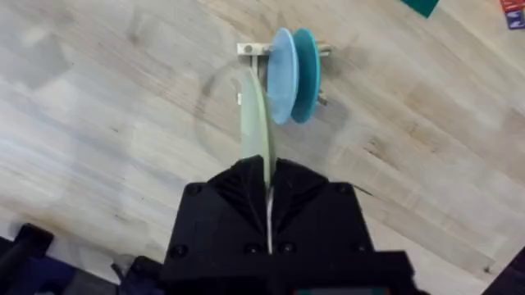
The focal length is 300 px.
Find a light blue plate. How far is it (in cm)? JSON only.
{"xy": [283, 64], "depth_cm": 34.8}
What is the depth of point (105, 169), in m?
0.441
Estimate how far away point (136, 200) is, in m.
0.459
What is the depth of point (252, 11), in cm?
40.3
